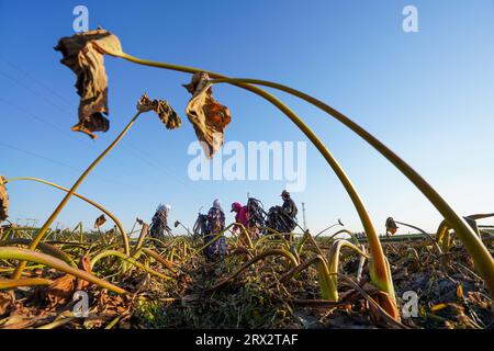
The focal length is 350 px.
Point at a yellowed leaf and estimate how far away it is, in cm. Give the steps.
Pixel: (206, 114)
Opposite edges: (197, 74), (212, 156)
Size in pixels = √((212 − 197)² + (156 − 74)²) = 83 px
Actual size ≈ 17.3 cm
Depth = focal length × actual size ÷ size in pixels = 350 × 17.3 ÷ 83 = 73.0 cm
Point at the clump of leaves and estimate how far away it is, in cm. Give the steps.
Pixel: (90, 76)
Opposite edges: (87, 32), (93, 137)
Size in pixels = √((93 − 87)² + (137 − 32)²) = 105 px
Actual size ≈ 17.1 cm
Depth = focal length × actual size ÷ size in pixels = 350 × 17.1 ÷ 105 = 57.0 cm
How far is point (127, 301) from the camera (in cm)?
75.8
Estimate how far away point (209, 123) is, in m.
0.72
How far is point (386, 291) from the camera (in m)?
0.61
